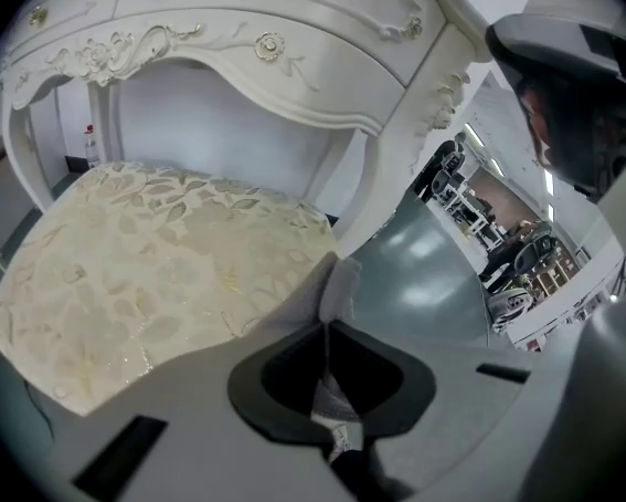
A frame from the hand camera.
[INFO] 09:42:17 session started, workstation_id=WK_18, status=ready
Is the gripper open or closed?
Closed
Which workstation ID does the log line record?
The log line records the workstation ID WK_18.
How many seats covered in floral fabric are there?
One
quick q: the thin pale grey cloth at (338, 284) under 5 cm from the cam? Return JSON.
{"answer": false}
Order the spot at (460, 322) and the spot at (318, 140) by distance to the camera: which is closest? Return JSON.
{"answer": "spot at (318, 140)"}
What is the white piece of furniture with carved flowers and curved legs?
A table with drawers
